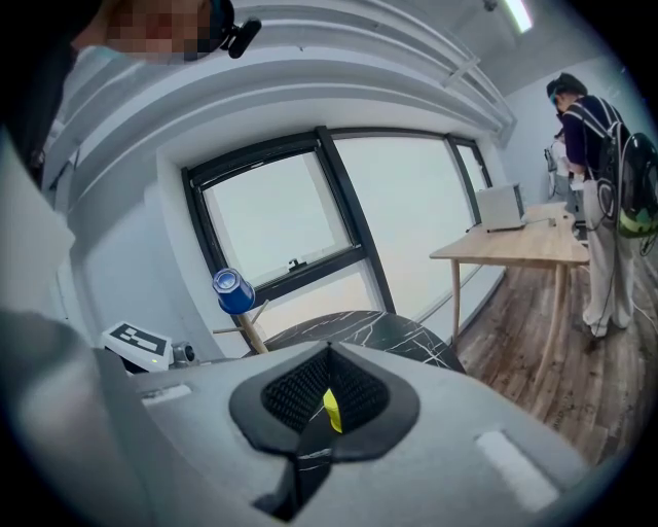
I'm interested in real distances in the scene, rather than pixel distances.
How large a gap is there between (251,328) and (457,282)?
108.0 centimetres

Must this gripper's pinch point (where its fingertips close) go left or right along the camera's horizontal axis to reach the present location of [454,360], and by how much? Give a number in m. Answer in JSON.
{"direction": "right", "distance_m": 0.272}

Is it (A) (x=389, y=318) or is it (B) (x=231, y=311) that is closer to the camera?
(B) (x=231, y=311)

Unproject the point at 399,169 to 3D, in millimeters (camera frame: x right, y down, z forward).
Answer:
(594, -819, 1151)

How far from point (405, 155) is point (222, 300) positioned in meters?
1.666

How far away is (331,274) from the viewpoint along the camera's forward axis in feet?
3.310

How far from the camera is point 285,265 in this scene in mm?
953

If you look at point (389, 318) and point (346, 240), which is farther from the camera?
point (346, 240)

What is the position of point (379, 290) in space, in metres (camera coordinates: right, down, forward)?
(0.335, 0.180, 1.016)

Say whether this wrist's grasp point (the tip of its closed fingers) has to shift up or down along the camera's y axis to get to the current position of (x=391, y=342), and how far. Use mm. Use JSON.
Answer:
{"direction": "down", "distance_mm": 164}

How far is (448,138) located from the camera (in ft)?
4.324

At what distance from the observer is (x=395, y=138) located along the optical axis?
1141 millimetres

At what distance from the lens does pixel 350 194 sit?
922mm

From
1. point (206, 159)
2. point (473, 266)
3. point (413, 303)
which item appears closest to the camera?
point (206, 159)

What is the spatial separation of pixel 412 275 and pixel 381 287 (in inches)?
15.82

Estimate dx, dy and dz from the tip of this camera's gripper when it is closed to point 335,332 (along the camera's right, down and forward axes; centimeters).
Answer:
(2.6, 20.0, 43.6)

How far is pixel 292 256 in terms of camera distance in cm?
96.4

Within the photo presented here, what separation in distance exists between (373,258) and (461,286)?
51.14 inches

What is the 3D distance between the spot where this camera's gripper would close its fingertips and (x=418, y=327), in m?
0.409

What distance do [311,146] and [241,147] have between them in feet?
1.473

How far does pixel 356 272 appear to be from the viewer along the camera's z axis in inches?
41.75

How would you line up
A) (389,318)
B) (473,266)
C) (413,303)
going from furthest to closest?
1. (473,266)
2. (413,303)
3. (389,318)

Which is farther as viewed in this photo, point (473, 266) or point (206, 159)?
point (473, 266)

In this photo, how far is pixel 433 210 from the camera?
4.184ft

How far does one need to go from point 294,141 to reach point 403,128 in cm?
108.6

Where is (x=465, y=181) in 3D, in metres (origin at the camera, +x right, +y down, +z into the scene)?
(1.664, -1.021, 1.420)

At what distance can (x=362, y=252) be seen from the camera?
1.004m
